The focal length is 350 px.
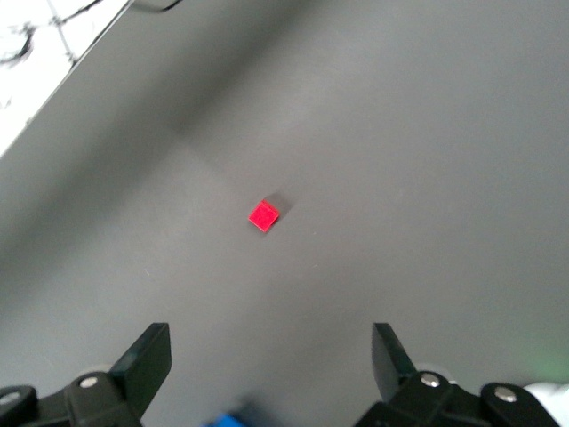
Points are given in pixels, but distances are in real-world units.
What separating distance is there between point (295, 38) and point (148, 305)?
51.2 centimetres

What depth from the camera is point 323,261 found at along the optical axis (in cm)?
58.9

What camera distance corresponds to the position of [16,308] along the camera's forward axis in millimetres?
612

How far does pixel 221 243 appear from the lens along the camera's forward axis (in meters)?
0.587

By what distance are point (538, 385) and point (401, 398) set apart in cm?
72.0

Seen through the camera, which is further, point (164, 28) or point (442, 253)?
point (442, 253)

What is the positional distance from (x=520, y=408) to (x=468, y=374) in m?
0.635

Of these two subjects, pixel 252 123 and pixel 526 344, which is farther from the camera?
pixel 526 344

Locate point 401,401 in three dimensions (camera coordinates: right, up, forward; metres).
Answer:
(0.032, -0.052, 0.094)

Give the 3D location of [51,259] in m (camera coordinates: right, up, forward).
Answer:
(-0.412, -0.078, 0.595)

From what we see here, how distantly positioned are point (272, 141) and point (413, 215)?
265 millimetres

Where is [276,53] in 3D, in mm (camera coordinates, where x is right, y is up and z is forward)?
(-17, 253, 539)

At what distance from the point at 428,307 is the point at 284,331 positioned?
0.257 metres

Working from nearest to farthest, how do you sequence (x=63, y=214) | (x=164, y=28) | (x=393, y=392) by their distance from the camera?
1. (x=393, y=392)
2. (x=164, y=28)
3. (x=63, y=214)

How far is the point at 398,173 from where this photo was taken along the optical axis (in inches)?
22.25

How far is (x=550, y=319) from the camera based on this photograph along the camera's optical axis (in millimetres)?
599

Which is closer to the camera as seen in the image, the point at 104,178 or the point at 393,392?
the point at 393,392

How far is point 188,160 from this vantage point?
1.860ft

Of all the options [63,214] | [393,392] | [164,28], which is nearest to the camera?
[393,392]

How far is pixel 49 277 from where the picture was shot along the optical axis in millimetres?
600

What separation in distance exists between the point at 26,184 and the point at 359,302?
23.68 inches

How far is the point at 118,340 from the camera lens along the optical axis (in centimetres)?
61.7

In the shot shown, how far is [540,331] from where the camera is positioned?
602 millimetres
